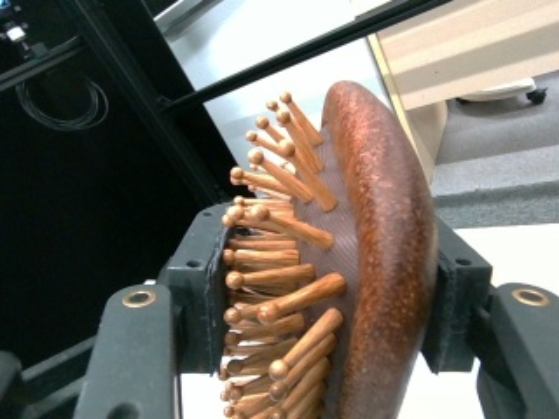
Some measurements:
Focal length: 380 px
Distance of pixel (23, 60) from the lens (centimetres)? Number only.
115.1
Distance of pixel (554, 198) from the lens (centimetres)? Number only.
111.6
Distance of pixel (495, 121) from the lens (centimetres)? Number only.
155.9
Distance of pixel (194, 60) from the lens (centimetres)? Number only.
147.3
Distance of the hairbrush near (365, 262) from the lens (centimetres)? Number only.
6.9
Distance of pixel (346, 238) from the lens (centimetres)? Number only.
8.3
